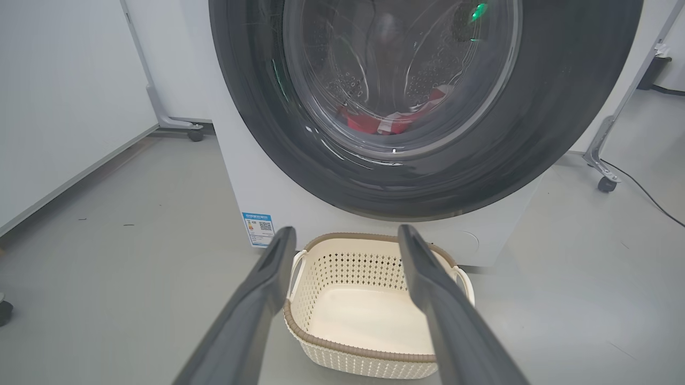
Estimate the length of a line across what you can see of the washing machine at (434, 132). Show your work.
Actual size: about 47.9 cm
Opposite edges: (217, 132), (581, 132)
Apparent size = 581 - 217 = 364 px
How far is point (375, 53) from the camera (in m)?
0.380
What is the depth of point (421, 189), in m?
0.387
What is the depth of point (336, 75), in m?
0.400
